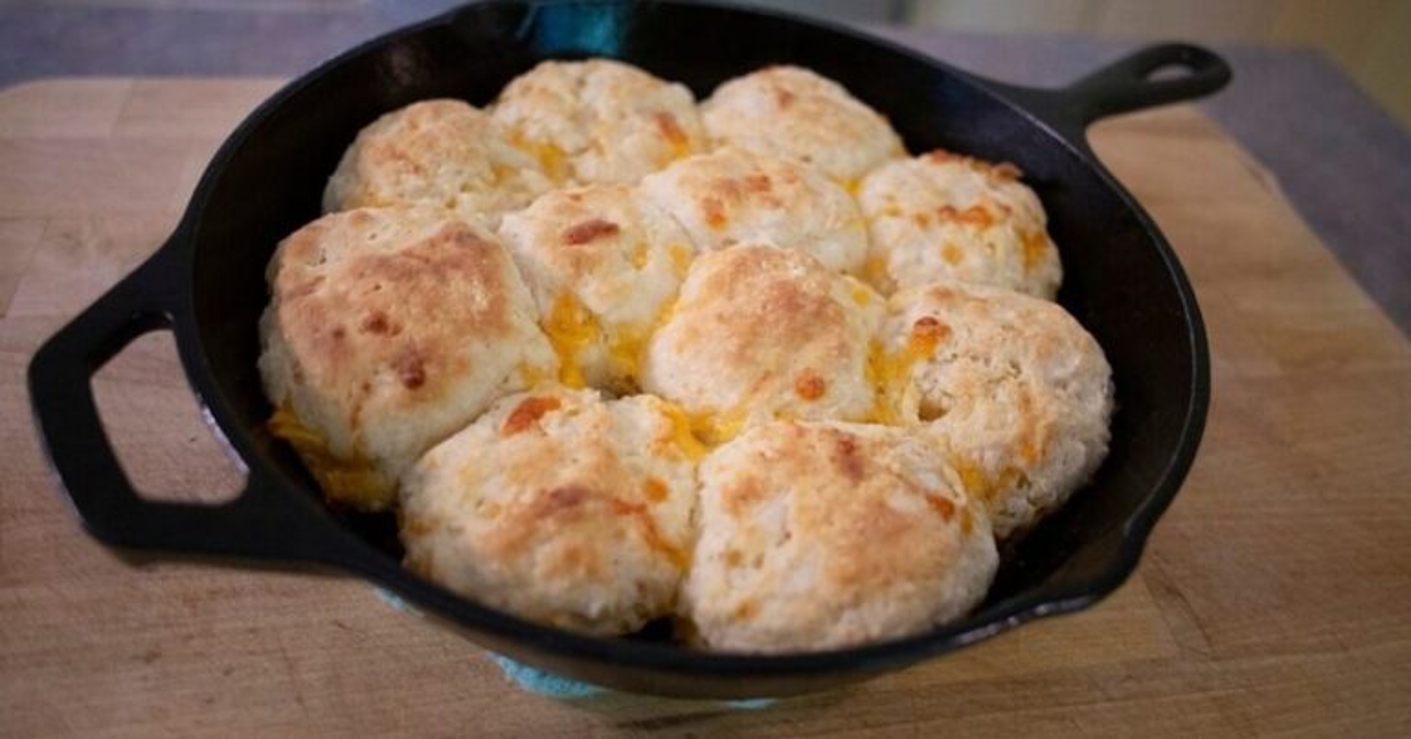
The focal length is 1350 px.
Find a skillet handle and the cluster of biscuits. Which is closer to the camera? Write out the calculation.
Skillet handle: pixel (103, 467), depth ≈ 35.1 cm
Cluster of biscuits: pixel (686, 355), depth ≈ 43.5 cm
Compare the depths: 35.1 < 43.5
Answer: skillet handle
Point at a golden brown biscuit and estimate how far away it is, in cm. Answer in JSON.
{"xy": [831, 539], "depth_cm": 38.5}
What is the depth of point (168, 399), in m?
0.51
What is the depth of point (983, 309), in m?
0.46
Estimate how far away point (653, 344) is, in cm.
44.7
